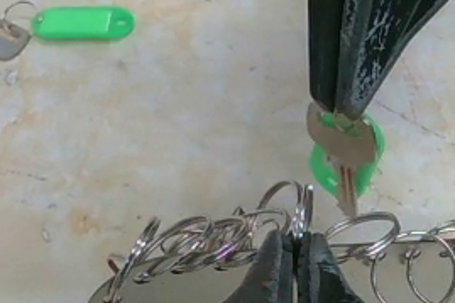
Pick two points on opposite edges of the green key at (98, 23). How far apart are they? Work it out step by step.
Real size ≈ 4.8 cm
Opposite edges: (32, 23), (134, 23)
Size in pixels = 134 - 32 = 102 px
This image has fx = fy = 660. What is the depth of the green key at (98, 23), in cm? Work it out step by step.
Distance from the camera = focal length × real size / size in pixels = 660 × 4.8 / 102 = 31.1 cm
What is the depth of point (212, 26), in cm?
32.4
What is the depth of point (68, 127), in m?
0.288
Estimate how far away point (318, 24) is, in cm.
17.0
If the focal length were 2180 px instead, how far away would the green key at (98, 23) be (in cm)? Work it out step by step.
Distance from the camera = focal length × real size / size in pixels = 2180 × 4.8 / 102 = 102.6 cm
